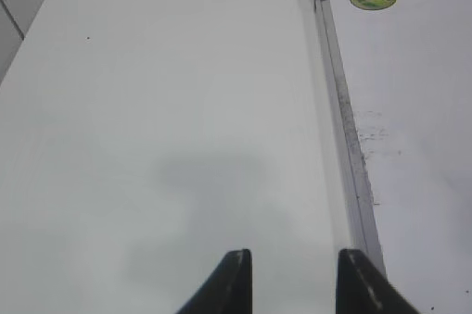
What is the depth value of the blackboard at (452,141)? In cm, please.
Roughly 39.4 centimetres.
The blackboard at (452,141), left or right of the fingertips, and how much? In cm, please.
From here, 13.9 centimetres right.
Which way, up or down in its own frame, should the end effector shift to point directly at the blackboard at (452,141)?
Shift down.
